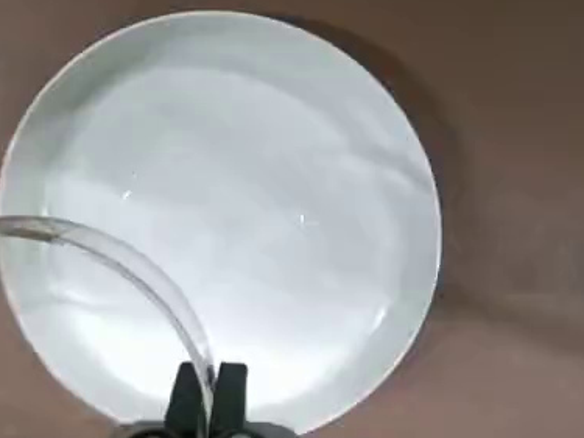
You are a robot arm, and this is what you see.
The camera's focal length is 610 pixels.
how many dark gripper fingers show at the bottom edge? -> Two dark fingers are visible at the bottom edge.
Can you tell how far the point at (225, 379) is from the camera? -> 13.9 cm.
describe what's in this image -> A gripper with dark fingertips holds a clear curved strip or tube over a large white plate on a brown surface.
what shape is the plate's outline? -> round
